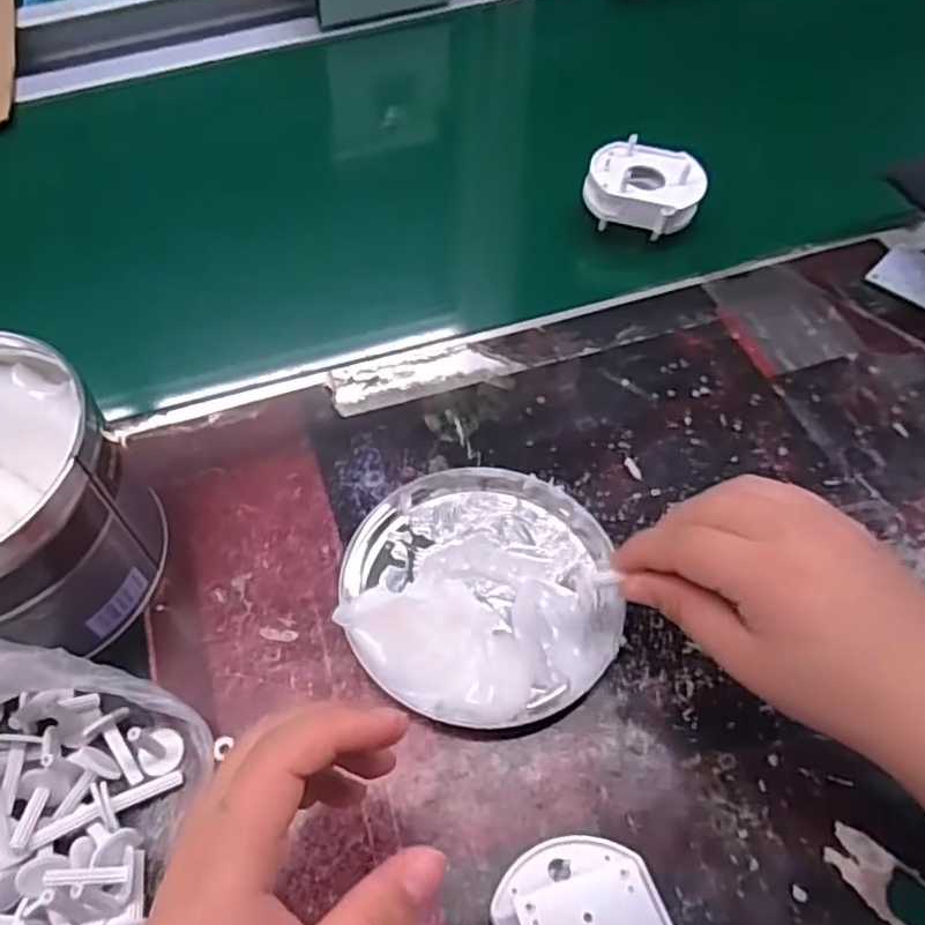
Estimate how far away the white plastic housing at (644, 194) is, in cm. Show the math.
Opposite edges: (582, 188), (708, 188)
Physical size ≈ 8.0 cm
Size in the image = 708 − 582 = 126 px
Focal length ≈ 730 px
Distance = focal length × physical size ÷ size in the image = 730 × 8.0 ÷ 126 = 46.3 cm
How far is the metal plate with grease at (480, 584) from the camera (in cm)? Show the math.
Opposite edges: (334, 609), (625, 609)
Physical size ≈ 13.5 cm
Size in the image = 625 − 334 = 291 px
Distance = focal length × physical size ÷ size in the image = 730 × 13.5 ÷ 291 = 33.9 cm
